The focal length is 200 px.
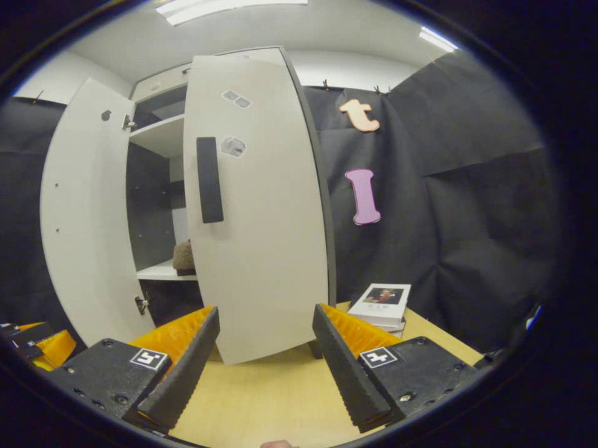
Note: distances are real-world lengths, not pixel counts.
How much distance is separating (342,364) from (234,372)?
0.470 meters

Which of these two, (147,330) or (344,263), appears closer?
(147,330)

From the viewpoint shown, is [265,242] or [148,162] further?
[148,162]

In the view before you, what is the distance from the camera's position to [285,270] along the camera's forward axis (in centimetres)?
34.2

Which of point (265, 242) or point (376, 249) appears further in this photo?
point (376, 249)

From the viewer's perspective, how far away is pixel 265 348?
0.311 meters

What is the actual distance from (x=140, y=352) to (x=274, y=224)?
294 mm

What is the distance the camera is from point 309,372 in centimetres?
36.1

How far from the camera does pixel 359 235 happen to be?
3.034 ft

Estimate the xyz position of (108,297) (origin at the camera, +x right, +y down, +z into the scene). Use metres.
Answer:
(-0.387, 0.177, 0.241)

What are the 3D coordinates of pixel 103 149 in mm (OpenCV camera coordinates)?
(-431, -208, 252)

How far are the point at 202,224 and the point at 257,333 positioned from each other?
9.52 inches

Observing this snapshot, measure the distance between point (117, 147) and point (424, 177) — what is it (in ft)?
4.226

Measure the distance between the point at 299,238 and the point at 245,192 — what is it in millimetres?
132

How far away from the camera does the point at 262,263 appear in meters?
0.320

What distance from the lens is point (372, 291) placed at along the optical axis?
68.8 cm

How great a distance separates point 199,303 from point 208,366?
280 mm

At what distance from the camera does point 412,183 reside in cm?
92.4

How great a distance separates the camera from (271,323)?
0.322m

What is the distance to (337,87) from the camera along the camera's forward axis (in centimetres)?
94.1

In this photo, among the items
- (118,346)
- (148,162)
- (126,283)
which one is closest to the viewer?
(118,346)

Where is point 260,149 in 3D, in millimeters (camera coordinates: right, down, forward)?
(-63, -150, 325)

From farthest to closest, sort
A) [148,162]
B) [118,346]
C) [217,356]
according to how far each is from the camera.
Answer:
[148,162] > [217,356] > [118,346]
